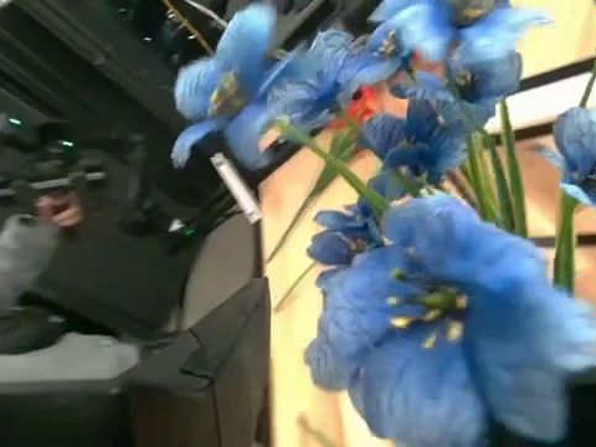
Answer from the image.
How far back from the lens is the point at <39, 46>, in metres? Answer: 2.40 m or so.
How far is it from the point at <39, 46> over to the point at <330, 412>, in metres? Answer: roughly 2.82 m
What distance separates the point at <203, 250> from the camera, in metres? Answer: Approximately 2.92 m.
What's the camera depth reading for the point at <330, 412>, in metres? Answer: It's roughly 0.42 m from the lens.
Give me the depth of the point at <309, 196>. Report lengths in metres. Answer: That's 0.67 m.
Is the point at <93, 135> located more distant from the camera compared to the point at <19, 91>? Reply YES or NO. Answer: NO
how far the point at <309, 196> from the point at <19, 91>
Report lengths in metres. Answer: Around 2.43 m.
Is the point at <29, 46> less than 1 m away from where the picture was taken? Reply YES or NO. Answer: NO
